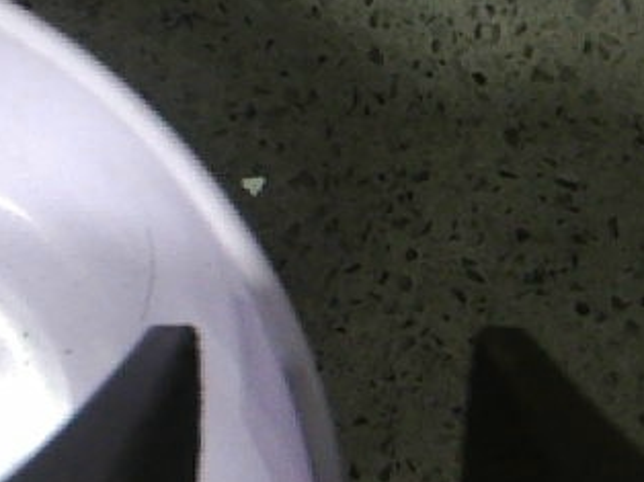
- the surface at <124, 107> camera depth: 10.2cm
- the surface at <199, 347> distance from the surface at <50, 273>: 4.1cm
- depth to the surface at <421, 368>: 16.2cm
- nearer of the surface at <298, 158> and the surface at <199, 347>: the surface at <199, 347>
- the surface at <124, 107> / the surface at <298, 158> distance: 5.7cm
